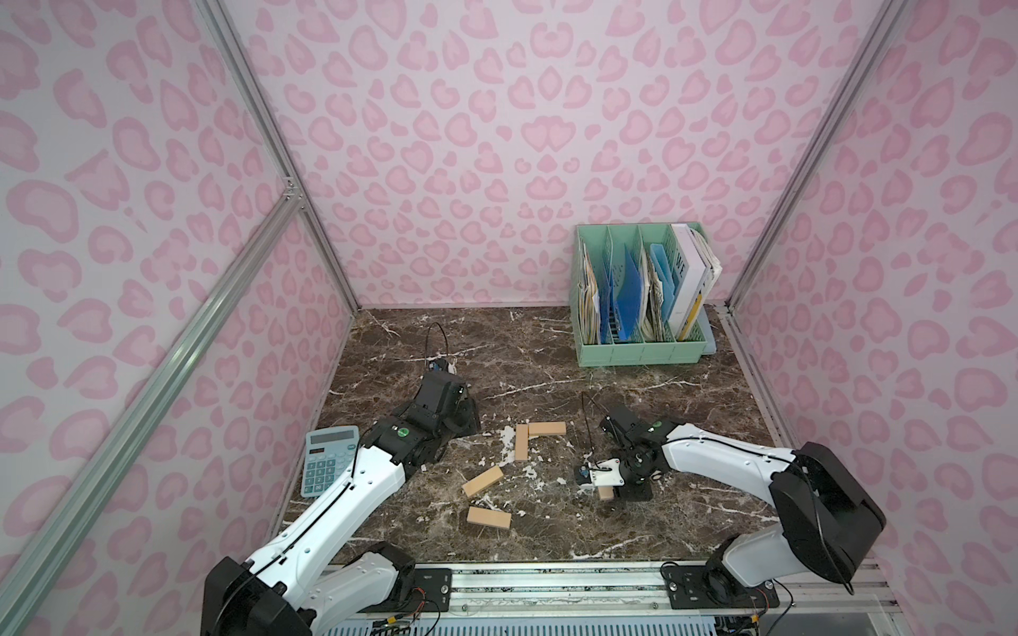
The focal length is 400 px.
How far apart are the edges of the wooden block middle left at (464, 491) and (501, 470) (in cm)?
9.2
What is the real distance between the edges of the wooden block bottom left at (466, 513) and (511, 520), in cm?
9.5
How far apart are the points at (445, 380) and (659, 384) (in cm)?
65.5
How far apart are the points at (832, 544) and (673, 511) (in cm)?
44.2
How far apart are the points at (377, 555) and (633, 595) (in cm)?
47.5
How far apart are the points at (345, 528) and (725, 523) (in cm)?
74.6
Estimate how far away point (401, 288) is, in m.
1.230
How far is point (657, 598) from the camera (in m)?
0.743
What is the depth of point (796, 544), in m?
0.465
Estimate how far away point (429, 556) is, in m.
0.794
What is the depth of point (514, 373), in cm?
107.6
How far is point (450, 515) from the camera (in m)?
0.842
